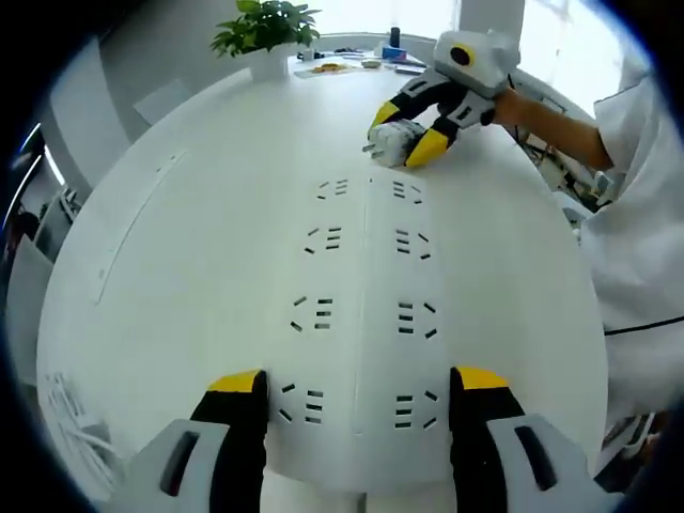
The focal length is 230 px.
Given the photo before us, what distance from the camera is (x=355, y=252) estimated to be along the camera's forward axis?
0.401 ft

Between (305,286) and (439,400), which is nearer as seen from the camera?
(439,400)

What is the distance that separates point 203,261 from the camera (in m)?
0.159

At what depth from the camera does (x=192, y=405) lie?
102 mm

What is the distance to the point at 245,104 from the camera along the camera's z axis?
1.203ft

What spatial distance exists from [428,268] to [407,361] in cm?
5.5

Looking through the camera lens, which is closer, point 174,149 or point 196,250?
point 196,250

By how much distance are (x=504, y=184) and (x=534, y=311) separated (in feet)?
0.495

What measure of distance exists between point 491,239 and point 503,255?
1.8 cm

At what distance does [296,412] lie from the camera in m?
0.083

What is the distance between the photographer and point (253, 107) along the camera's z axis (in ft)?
1.125

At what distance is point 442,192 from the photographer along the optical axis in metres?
0.189

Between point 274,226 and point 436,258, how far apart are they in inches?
4.90

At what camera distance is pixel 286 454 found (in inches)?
2.87

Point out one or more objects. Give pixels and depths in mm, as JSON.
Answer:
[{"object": "white worktop", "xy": [192, 246], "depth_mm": 167}]

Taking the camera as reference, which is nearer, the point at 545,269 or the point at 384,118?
the point at 545,269

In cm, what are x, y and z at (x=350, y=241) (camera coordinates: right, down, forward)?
(-0.1, -1.5, 12.7)

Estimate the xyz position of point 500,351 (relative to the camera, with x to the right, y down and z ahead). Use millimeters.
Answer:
(99, 56, 119)
